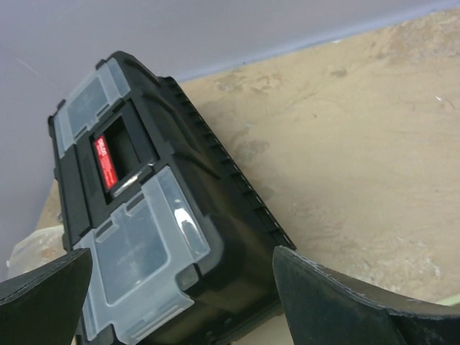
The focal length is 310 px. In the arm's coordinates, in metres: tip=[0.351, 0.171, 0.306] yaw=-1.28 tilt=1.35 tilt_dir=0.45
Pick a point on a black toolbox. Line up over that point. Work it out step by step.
Black toolbox: at (167, 213)
Spot straight below the gripper: (329, 321)
Gap right in the picture ≈ -0.073 m
Gap up in the picture ≈ 0.073 m
Picture right, in the arm's axes = (cos(yaw), sin(yaw)) = (cos(-1.28), sin(-1.28)) = (0.287, -0.958)
Picture up, in the arm's axes = (-sin(yaw), cos(yaw)) = (0.958, 0.287)
Move = gap right × picture right + gap up × picture up = -0.073 × (0.287, -0.958) + 0.073 × (0.958, 0.287) = (0.049, 0.091) m
Goal = tip + move = (0.351, 0.171) + (0.049, 0.091) = (0.400, 0.262) m
Length of the move = √(0.049² + 0.091²) = 0.103 m
Already lined up (within 0.02 m)? 0.103 ≥ 0.02, so no
